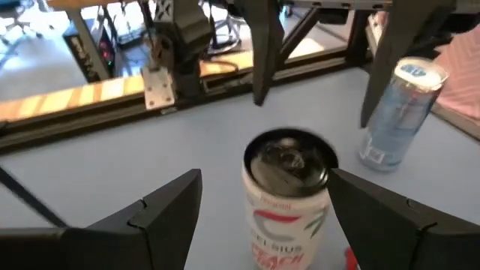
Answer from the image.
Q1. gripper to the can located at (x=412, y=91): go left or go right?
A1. right

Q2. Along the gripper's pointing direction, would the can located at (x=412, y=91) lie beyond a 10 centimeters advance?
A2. yep

